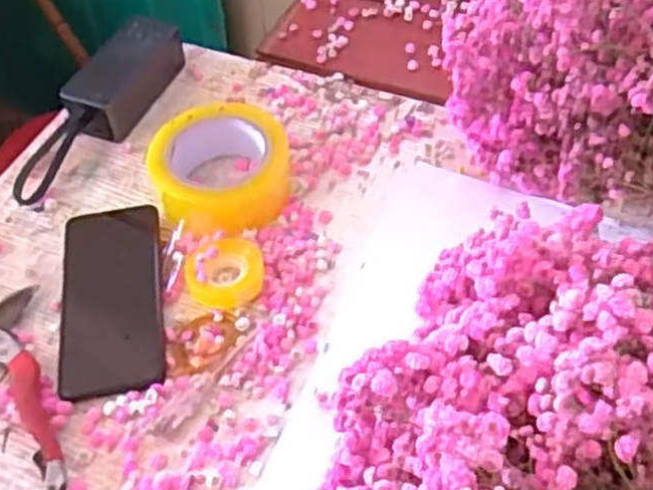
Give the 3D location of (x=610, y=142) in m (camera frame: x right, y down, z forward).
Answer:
(0.225, -0.082, 0.628)

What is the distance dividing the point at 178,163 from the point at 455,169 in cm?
24.0

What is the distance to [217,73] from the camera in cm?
80.2

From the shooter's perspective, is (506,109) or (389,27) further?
(389,27)

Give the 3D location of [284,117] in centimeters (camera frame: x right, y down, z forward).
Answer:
(-3.9, -11.9, 74.3)

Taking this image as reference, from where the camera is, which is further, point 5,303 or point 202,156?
point 202,156

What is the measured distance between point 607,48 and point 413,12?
0.880ft

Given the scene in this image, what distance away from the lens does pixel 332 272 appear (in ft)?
2.06

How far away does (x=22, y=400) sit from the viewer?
552 millimetres

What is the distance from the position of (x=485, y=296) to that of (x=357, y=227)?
23.0cm

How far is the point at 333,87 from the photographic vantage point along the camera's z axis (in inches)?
30.28

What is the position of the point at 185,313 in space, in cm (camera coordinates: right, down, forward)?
(-10.7, 5.2, 60.8)

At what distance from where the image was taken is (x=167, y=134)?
0.67 m

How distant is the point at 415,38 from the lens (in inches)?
31.78

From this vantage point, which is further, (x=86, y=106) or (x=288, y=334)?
(x=86, y=106)

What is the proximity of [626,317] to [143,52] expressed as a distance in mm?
526

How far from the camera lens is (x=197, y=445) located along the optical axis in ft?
1.77

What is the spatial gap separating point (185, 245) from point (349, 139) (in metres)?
0.18

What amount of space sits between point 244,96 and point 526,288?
0.41m

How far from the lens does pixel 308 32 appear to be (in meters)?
0.82

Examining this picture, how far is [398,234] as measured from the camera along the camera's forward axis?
0.65 m

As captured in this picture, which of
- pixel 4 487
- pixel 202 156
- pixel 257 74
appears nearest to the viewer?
pixel 4 487

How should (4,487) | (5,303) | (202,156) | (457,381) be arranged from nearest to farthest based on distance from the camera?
1. (457,381)
2. (4,487)
3. (5,303)
4. (202,156)
